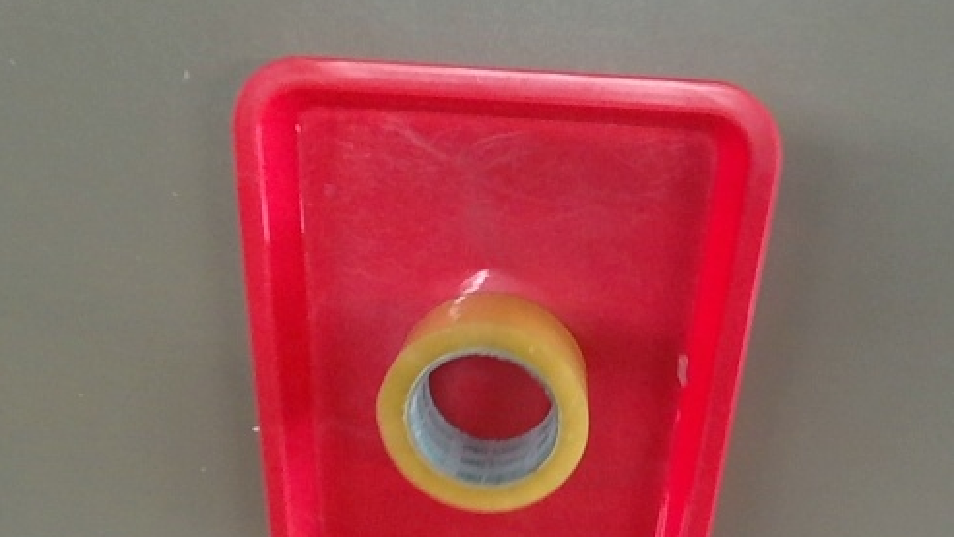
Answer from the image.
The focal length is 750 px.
Q: Tell me how far into the scene the tape seen at x=476, y=473 sits, measured from the camera. [mm]
A: It's roughly 424 millimetres from the lens.
Q: What would you say the width of the tape seen at x=476, y=473 is? [mm]
A: Close to 109 millimetres.
